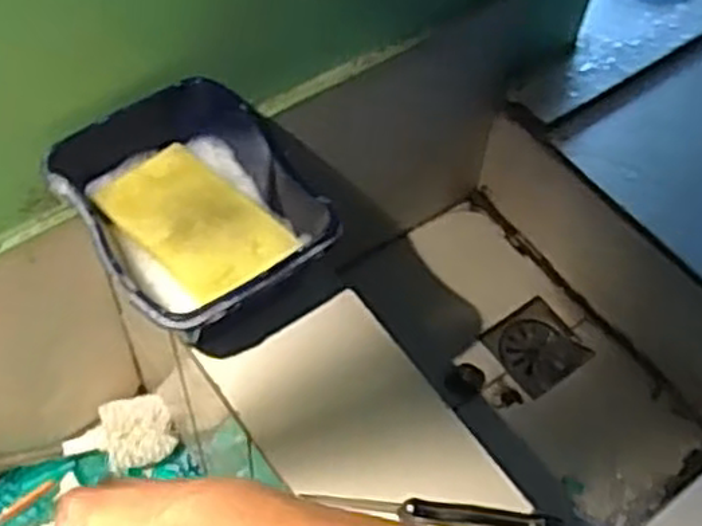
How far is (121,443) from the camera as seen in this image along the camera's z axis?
3.179ft

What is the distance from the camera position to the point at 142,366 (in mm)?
1025

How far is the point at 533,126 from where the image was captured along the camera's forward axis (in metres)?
1.08

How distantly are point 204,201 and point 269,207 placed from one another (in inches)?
2.09

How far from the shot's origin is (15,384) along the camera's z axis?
1008 millimetres

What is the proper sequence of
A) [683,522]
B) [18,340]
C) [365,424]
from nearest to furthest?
[365,424] < [683,522] < [18,340]

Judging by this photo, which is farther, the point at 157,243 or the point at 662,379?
the point at 662,379

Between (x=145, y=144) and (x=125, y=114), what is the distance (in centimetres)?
3.2

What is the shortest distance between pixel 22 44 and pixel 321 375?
1.117 feet

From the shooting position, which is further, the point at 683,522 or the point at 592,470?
the point at 592,470

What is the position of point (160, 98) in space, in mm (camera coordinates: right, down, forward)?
(-159, -137, 737)

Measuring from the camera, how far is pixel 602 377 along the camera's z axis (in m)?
1.10

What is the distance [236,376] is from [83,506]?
218 millimetres

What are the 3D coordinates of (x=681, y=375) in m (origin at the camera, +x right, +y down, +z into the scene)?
(0.405, 0.137, 1.087)

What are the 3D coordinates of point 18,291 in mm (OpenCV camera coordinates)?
(-370, 32, 985)

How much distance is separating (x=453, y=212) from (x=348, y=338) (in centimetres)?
57.9

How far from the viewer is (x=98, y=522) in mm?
461

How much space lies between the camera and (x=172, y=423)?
1.00m

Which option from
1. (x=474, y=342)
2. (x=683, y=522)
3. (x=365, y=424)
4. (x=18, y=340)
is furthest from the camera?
(x=474, y=342)

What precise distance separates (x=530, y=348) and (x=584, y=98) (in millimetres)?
319

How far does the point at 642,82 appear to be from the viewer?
1.12 m

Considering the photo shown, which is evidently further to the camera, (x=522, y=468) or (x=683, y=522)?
(x=522, y=468)

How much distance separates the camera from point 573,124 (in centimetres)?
106.4
